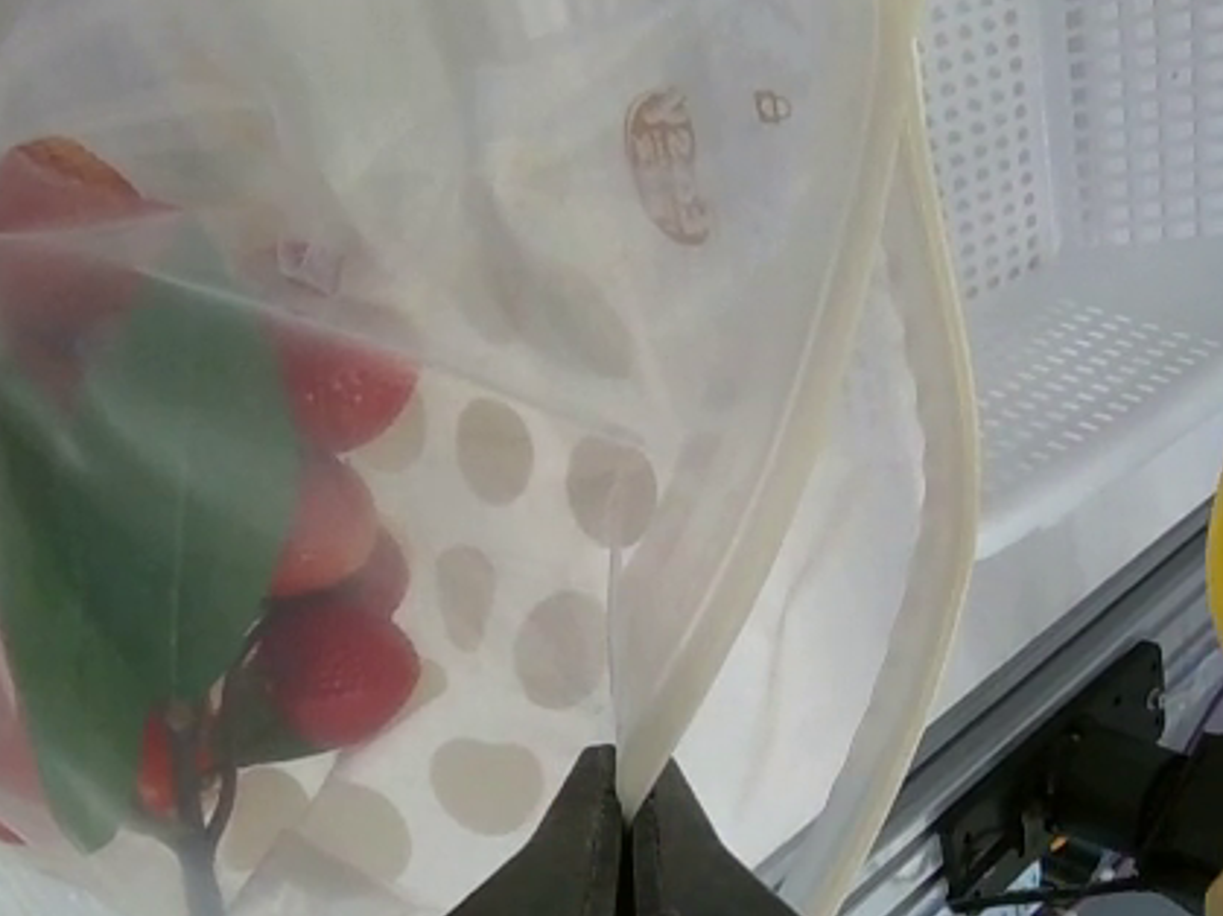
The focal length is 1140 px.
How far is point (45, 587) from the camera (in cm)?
27.9
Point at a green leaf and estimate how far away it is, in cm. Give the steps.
Pixel: (182, 488)
Endpoints: (150, 704), (212, 251)
Apparent span = sqrt((212 - 150)^2 + (704 - 251)^2) = 457 px
Physical span ≈ 12.4 cm
Depth = focal length * physical span / apparent span = 1140 * 12.4 / 457 = 30.9 cm
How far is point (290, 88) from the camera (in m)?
0.32
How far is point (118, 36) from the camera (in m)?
0.29
